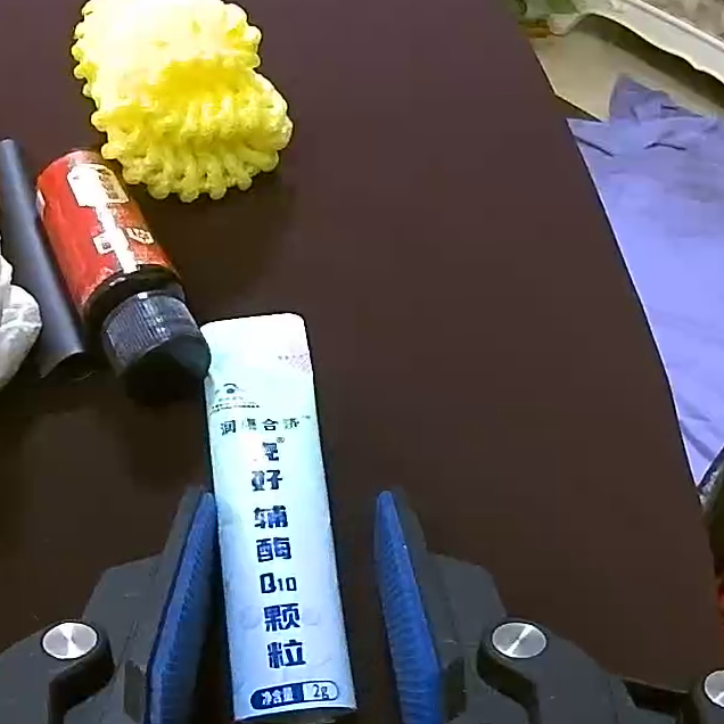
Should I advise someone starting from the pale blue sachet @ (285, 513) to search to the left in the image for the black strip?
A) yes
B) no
A

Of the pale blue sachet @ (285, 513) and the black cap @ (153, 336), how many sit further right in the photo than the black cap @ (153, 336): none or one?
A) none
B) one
B

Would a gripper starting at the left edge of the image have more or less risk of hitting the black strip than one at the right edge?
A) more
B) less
A

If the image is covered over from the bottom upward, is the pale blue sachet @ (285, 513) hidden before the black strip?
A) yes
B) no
A

